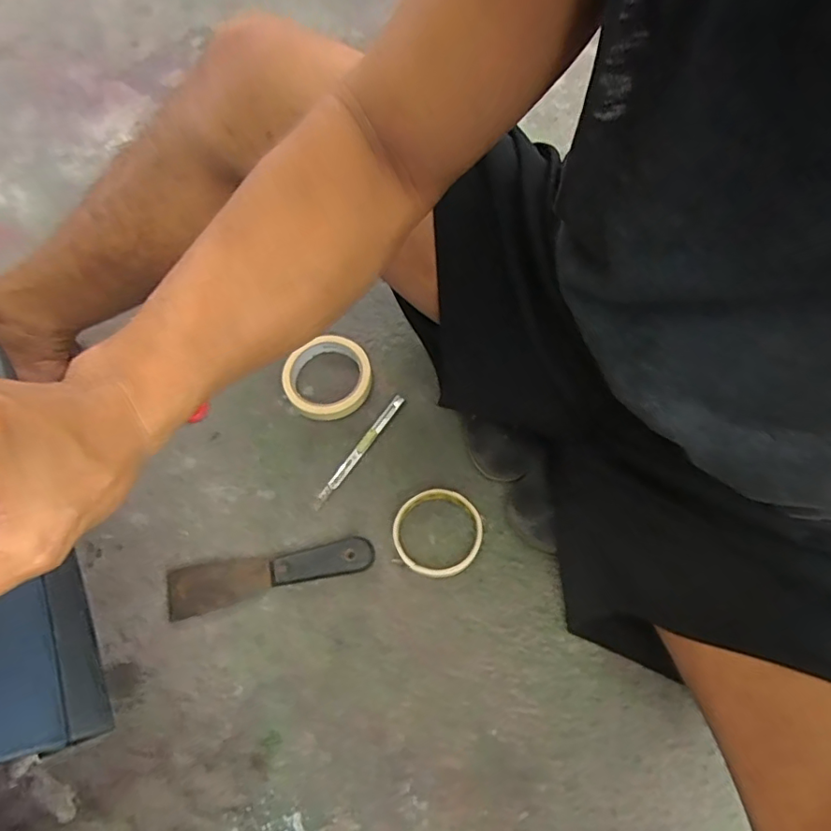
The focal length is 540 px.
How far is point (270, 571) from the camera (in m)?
0.523
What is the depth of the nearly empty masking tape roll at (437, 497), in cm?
53.5
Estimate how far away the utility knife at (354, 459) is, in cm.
58.2
